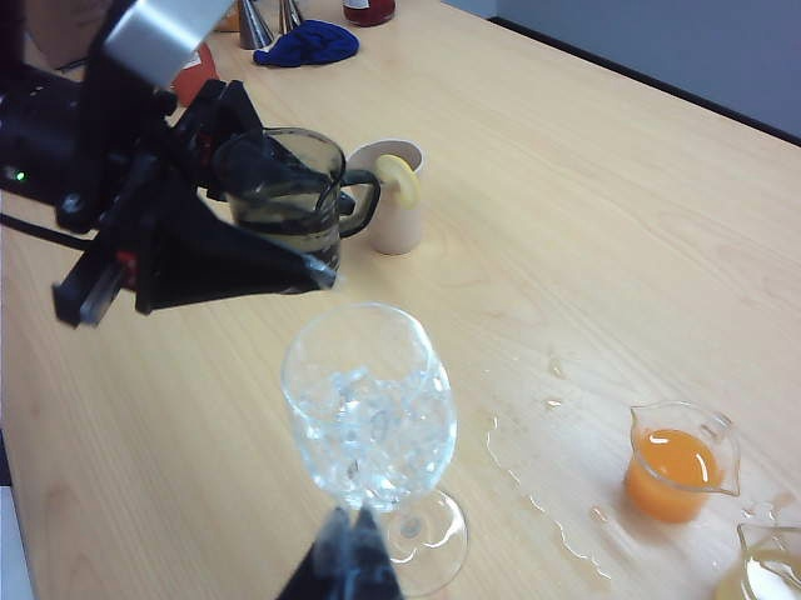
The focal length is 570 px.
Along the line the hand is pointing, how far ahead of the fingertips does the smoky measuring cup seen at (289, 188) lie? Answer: 7 inches
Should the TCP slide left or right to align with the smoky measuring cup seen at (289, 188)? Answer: left
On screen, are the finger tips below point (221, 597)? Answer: no
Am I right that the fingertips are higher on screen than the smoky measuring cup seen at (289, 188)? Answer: no
